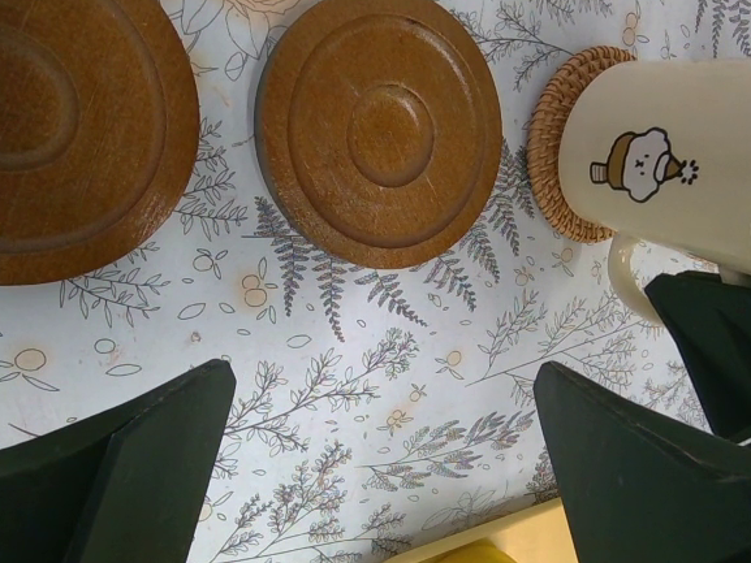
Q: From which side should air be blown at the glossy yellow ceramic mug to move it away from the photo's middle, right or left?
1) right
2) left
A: 2
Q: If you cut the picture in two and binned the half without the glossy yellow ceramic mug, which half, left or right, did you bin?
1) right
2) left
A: 2
